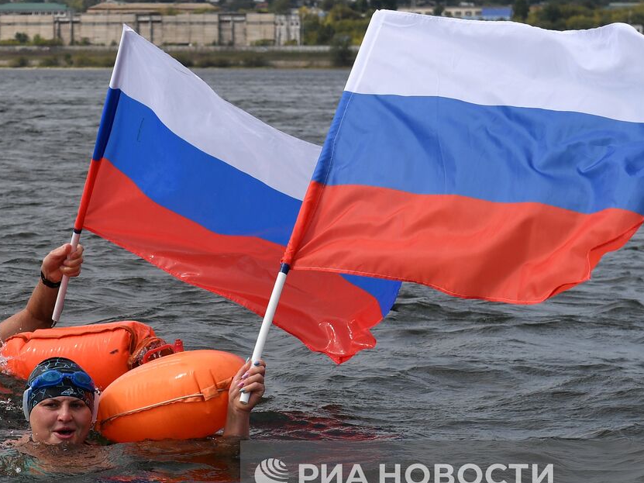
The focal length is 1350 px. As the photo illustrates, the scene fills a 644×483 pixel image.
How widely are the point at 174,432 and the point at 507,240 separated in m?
2.15

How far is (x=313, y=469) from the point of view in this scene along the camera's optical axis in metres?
7.61

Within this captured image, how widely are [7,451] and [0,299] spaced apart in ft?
19.7

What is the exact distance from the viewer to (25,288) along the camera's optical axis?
46.0 feet

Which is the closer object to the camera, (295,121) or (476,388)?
(476,388)

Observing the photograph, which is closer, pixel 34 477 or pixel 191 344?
pixel 34 477

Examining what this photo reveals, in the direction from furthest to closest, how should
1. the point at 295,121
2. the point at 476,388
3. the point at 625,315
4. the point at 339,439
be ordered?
the point at 295,121 > the point at 625,315 > the point at 476,388 > the point at 339,439

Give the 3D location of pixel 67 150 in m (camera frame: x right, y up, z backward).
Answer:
(-6.54, 2.34, -34.59)

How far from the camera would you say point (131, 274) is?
15.4m

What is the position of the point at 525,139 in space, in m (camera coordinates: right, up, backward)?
(1.03, 0.52, -6.94)

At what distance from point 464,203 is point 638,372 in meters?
4.30

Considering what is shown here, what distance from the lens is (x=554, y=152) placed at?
270 inches

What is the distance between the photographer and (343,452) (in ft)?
26.5

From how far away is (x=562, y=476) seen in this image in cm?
772

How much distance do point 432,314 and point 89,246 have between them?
5.89 meters

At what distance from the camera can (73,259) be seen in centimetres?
845

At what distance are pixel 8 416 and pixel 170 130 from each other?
2.11m

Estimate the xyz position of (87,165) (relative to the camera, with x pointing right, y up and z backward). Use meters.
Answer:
(-5.18, 1.68, -29.68)

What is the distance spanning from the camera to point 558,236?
6.73 m

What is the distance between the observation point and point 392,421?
356 inches

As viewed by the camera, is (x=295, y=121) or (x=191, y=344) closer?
(x=191, y=344)

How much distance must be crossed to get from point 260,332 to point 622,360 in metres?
5.34

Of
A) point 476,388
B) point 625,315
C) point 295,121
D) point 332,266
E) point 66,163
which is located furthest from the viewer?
point 295,121
